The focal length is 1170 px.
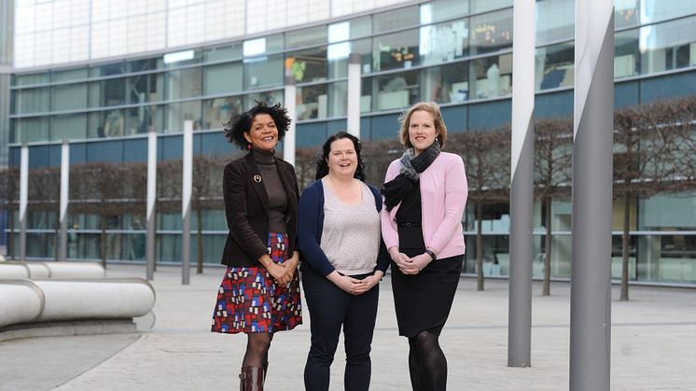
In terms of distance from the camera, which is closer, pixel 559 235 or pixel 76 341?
pixel 76 341

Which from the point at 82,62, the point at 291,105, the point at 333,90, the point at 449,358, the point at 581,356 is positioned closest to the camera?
the point at 581,356

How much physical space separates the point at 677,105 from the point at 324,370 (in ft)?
57.7

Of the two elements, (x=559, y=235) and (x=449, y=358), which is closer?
(x=449, y=358)

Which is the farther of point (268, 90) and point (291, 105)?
point (268, 90)

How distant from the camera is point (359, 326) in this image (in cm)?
668

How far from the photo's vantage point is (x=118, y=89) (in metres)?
48.3

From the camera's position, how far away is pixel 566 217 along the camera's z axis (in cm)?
3145

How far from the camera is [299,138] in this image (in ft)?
134

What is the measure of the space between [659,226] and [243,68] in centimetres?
1963

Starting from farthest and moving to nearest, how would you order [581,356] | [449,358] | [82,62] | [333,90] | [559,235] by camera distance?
[82,62] → [333,90] → [559,235] → [449,358] → [581,356]

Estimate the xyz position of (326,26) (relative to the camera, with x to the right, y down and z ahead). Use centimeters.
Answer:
(-75, -580, 4016)

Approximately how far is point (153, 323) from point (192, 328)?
87cm

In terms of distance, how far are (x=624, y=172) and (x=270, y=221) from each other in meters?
17.7

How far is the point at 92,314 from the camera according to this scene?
523 inches

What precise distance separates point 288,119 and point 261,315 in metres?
1.25

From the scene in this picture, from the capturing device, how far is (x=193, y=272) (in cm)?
3962

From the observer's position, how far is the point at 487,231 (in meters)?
33.5

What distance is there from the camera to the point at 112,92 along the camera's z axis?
159ft

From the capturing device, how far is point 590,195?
5727 mm

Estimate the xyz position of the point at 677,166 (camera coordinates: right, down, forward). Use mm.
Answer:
(6270, -550, 22219)

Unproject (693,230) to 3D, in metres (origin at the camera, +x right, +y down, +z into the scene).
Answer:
(8.23, 0.82, 27.81)

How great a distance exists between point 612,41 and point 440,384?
2.15 metres
